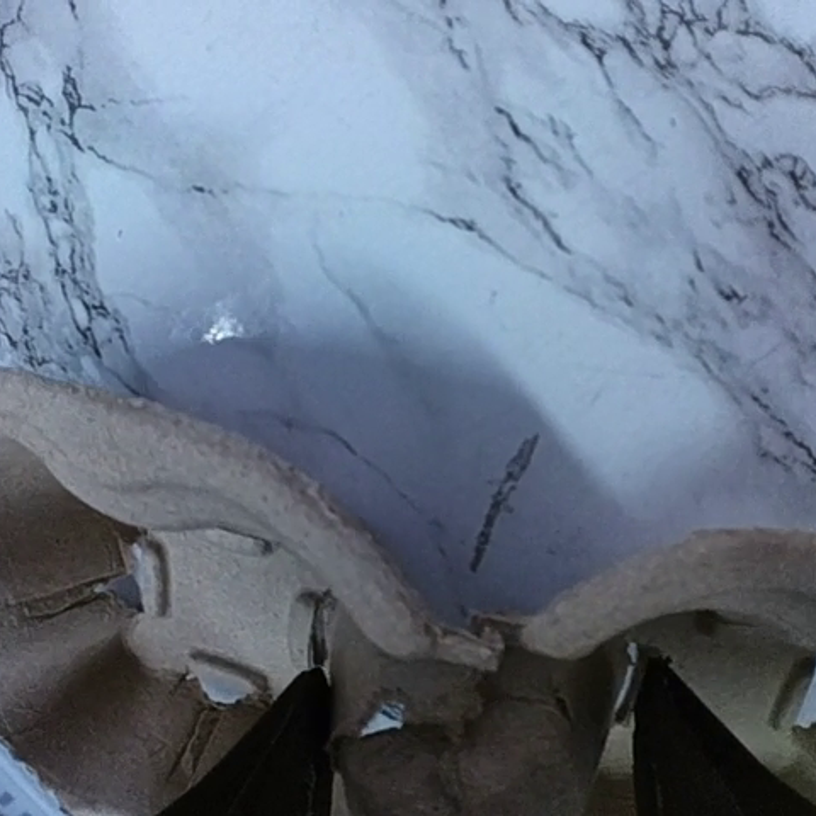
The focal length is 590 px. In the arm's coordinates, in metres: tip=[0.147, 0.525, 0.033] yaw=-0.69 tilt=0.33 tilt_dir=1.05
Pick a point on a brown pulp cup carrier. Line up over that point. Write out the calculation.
Brown pulp cup carrier: at (80, 488)
Where the gripper would land: (483, 700)
Offset right in the image ≈ -0.063 m
Offset up in the image ≈ 0.040 m
Image right, in the arm's axes = (cos(yaw), sin(yaw)) = (cos(-0.69), sin(-0.69)) = (0.771, -0.637)
Image up, in the arm's axes = (-sin(yaw), cos(yaw)) = (0.637, 0.771)
Move = offset right × image right + offset up × image up = -0.063 × (0.771, -0.637) + 0.040 × (0.637, 0.771) = (-0.023, 0.071) m
Goal = tip + move = (0.147, 0.525) + (-0.023, 0.071) = (0.124, 0.596) m
Length of the move = √((-0.023)² + 0.071²) = 0.075 m
Lined up before moving (within 0.02 m)? 0.075 ≥ 0.02, so no
